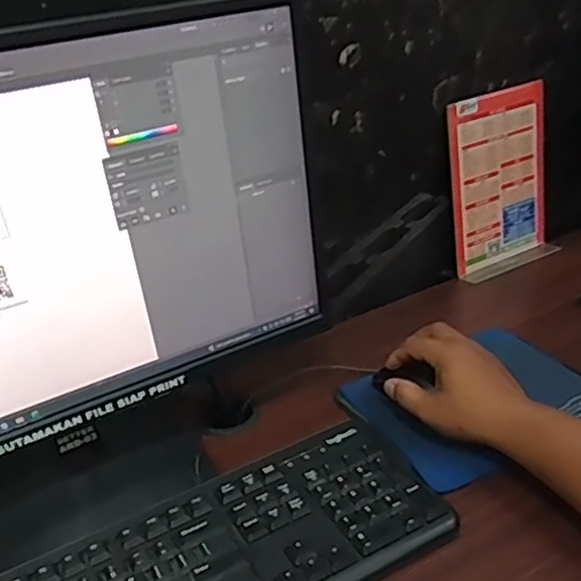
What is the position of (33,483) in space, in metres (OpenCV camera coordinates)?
(-0.222, 0.167, 0.565)

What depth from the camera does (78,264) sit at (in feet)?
1.656

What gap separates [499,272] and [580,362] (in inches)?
6.31

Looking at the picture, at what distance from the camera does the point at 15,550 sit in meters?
0.508

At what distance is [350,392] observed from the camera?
2.161 feet

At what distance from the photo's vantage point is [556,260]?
0.898 meters

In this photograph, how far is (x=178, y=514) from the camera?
50.7cm

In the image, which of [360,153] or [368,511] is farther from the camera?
[360,153]

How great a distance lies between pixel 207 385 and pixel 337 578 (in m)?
0.263

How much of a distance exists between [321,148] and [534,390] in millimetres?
330

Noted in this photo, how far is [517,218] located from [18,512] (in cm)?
68.3

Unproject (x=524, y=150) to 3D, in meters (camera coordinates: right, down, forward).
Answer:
(0.294, -0.173, 0.871)

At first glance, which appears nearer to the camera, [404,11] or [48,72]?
[48,72]

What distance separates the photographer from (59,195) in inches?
18.95

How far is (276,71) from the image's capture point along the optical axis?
54.0cm

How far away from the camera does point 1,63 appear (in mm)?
439

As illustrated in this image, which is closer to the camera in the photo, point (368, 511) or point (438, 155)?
point (368, 511)

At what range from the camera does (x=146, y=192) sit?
1.681 ft

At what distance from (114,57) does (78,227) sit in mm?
119

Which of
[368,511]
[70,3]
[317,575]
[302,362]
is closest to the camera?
[317,575]

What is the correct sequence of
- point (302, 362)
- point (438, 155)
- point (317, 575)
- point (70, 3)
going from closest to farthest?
point (317, 575) → point (70, 3) → point (302, 362) → point (438, 155)

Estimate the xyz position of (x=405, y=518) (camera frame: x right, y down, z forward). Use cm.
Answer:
(8.6, 17.0, 48.4)

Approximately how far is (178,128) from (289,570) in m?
0.328
